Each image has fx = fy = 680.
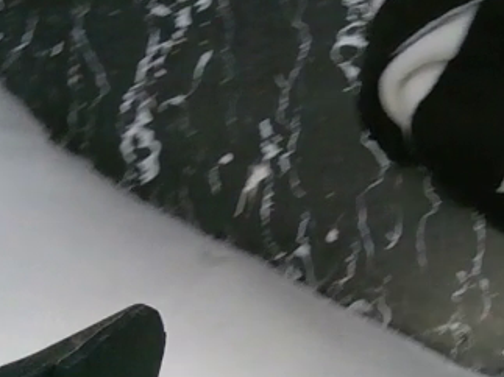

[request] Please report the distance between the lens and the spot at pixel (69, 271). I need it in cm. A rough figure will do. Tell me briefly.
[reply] The spot at pixel (69, 271) sits 32cm from the camera.
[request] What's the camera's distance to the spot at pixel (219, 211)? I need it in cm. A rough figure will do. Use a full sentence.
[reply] The distance from the camera to the spot at pixel (219, 211) is 45cm.
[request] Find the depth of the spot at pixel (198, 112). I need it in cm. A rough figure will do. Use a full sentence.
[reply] From where the picture was taken, the spot at pixel (198, 112) is about 47cm away.
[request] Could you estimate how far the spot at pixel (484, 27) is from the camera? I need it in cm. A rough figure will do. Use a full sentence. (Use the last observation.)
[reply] The range from the camera to the spot at pixel (484, 27) is 31cm.
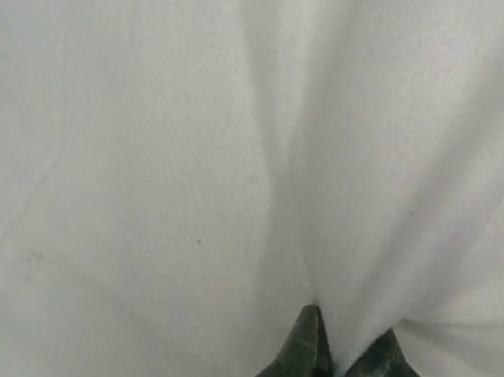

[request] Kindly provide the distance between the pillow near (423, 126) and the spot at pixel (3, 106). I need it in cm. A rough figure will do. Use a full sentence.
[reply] The estimated distance from the spot at pixel (3, 106) to the pillow near (423, 126) is 10cm.
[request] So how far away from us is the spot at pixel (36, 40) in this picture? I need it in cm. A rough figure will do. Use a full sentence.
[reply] Looking through the camera, the spot at pixel (36, 40) is about 17cm away.
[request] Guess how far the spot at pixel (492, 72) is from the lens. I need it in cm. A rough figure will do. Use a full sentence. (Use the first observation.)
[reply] In camera coordinates, the spot at pixel (492, 72) has a depth of 31cm.
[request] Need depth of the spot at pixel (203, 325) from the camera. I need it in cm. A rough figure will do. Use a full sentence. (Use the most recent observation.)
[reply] The distance from the camera to the spot at pixel (203, 325) is 16cm.
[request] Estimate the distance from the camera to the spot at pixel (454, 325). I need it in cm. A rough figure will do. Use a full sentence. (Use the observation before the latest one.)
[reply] The distance between the lens and the spot at pixel (454, 325) is 38cm.
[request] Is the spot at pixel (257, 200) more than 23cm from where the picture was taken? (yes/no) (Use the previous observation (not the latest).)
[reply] yes
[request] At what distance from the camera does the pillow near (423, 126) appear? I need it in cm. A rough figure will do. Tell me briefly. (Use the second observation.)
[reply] The depth of the pillow near (423, 126) is 13cm.
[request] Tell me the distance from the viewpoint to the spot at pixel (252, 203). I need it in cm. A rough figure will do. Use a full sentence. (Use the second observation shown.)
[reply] The distance between the lens and the spot at pixel (252, 203) is 15cm.
